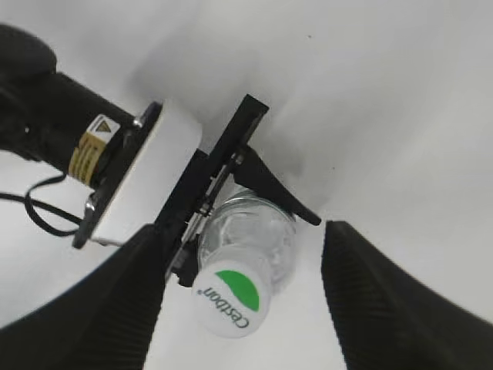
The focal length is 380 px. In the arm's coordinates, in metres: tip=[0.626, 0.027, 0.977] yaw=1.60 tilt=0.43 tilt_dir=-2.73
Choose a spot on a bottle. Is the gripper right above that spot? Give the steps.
Bottle: at (247, 238)
Spot straight below the gripper: (269, 211)
Gap right in the picture ≈ -0.010 m
Gap up in the picture ≈ -0.012 m
Picture right, in the arm's axes = (cos(yaw), sin(yaw)) = (cos(1.60), sin(1.60)) = (-0.029, 1.000)
Picture up, in the arm's axes = (-sin(yaw), cos(yaw)) = (-1.000, -0.029)
Move = gap right · picture right + gap up · picture up = -0.010 · (-0.029, 1.000) + (-0.012) · (-1.000, -0.029) = (0.012, -0.010) m
Goal = tip + move = (0.626, 0.027) + (0.012, -0.010) = (0.638, 0.017) m
Length of the move = √(0.012² + (-0.010)²) = 0.016 m
Lined up (within 0.02 m)? 0.016 < 0.02, so yes
